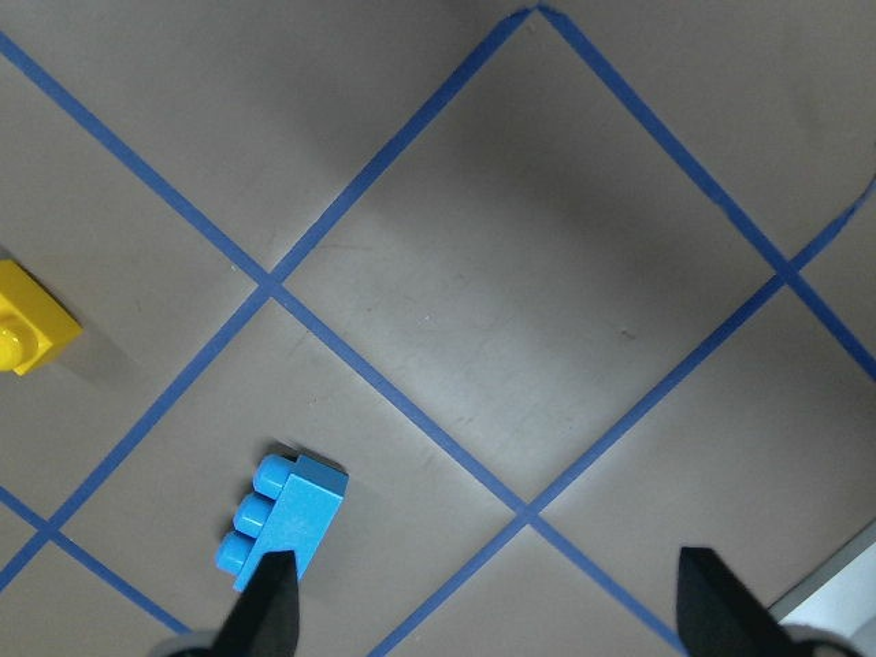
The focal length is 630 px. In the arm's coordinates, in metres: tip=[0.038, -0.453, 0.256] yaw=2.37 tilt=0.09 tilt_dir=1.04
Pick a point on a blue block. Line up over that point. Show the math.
Blue block: at (293, 505)
Going straight down, the gripper lands at: (454, 341)
Offset right in the picture ≈ -0.106 m
Offset up in the picture ≈ -0.098 m
Picture right, in the arm's axes = (cos(yaw), sin(yaw)) = (cos(2.37), sin(2.37)) = (-0.717, 0.697)
Picture up, in the arm's axes = (-sin(yaw), cos(yaw)) = (-0.697, -0.717)
Move = offset right × picture right + offset up × picture up = -0.106 × (-0.717, 0.697) + (-0.098) × (-0.697, -0.717) = (0.144, -0.004) m
Goal = tip + move = (0.038, -0.453) + (0.144, -0.004) = (0.182, -0.457) m
Length of the move = √(0.144² + (-0.004)²) = 0.144 m
Lined up already (within 0.02 m)? 0.144 ≥ 0.02, so no
